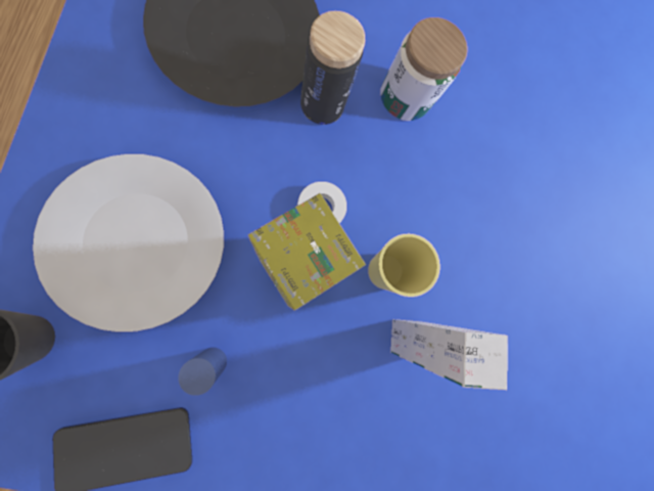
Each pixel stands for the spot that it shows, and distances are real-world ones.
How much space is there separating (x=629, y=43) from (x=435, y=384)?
623 millimetres

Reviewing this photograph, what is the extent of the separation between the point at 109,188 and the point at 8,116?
906 mm

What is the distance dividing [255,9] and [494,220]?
0.445 metres

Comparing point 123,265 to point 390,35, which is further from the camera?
point 390,35

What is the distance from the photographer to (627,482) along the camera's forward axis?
50.1 cm

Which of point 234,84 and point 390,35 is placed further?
point 390,35

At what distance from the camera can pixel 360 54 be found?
389 mm

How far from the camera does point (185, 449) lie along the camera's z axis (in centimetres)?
43.1

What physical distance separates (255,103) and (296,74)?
0.234 feet

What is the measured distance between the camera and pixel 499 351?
0.301 m

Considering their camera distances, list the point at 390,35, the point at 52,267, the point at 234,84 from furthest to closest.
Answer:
the point at 390,35 → the point at 234,84 → the point at 52,267

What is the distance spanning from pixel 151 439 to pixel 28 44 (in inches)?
48.40

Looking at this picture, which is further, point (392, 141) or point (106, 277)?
point (392, 141)

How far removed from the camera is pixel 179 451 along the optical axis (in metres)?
0.430

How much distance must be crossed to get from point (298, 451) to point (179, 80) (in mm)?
486

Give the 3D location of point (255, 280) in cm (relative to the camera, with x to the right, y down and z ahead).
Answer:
(-9.0, 4.5, 47.5)

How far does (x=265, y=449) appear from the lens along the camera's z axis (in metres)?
0.449

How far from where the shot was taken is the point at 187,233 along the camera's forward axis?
46.8 cm

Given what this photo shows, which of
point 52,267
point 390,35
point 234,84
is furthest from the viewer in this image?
point 390,35

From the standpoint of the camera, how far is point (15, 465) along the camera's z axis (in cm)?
41.4

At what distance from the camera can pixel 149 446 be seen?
426 millimetres

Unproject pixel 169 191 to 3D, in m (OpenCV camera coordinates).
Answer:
(-0.197, -0.067, 0.468)

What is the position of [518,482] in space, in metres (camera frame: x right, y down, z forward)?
(0.247, 0.304, 0.483)
